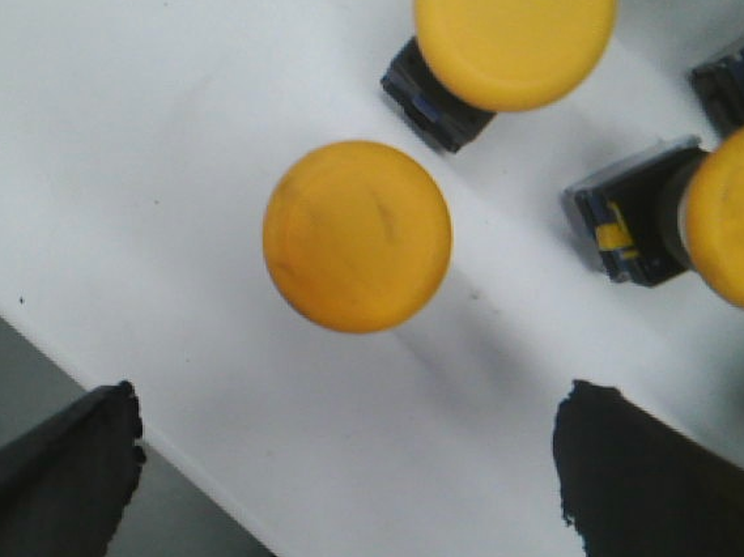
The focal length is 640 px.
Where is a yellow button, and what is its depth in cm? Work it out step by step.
Position in the image: (356, 219)
Edge pixels: (358, 141), (358, 332)
Size in the image = 332 − 141 = 191 px
Physical size ≈ 3.8 cm
Distance from the camera = focal length × physical size ÷ size in the image = 640 × 3.8 ÷ 191 = 12.7 cm
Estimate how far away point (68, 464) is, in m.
0.08
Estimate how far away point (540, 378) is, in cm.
20.5
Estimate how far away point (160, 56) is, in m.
0.19
